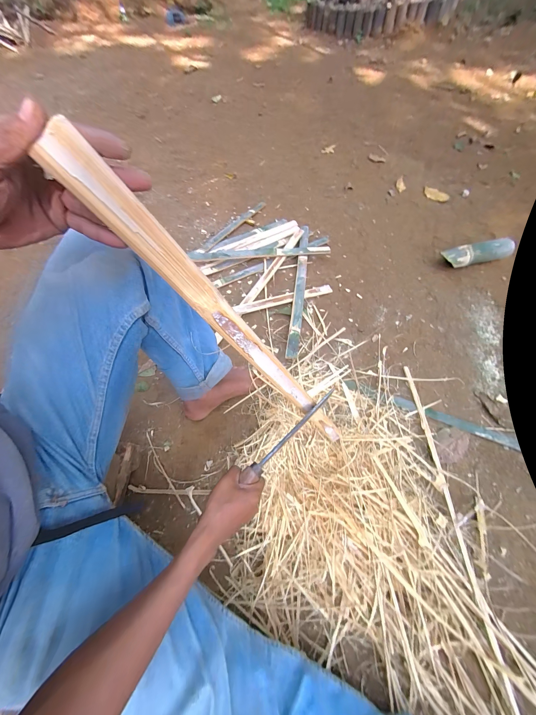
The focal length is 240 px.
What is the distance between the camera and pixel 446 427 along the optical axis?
25.46 inches

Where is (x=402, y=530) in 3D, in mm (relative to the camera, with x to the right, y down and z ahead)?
(283, 363, 505)

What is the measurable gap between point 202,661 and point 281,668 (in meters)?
0.14

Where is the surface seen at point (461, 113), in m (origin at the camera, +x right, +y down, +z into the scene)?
(1.264, -1.590, 1.566)

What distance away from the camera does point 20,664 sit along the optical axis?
27.4cm

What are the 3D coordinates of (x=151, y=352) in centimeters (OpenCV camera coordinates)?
(-21.3, -0.9, 43.9)

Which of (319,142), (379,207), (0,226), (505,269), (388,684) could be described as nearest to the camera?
(0,226)

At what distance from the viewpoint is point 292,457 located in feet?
1.95

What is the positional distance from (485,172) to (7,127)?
6.283ft

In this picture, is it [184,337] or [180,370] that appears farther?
[180,370]

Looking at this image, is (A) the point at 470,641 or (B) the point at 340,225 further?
(B) the point at 340,225

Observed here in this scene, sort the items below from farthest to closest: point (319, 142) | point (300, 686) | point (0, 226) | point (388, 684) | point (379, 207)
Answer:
point (319, 142) → point (379, 207) → point (388, 684) → point (300, 686) → point (0, 226)

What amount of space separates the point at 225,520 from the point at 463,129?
2376 millimetres

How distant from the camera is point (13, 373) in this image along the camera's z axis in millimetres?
324

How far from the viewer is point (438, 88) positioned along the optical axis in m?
1.74

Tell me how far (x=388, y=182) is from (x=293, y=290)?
88.7cm

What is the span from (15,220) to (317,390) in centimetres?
62.0

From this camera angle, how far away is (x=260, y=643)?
1.210 feet

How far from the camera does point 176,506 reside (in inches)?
21.59

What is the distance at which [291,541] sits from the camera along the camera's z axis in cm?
49.3

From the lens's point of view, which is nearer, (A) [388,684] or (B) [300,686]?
(B) [300,686]

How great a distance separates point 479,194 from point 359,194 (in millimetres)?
601

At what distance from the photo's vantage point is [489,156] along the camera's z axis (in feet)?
4.38
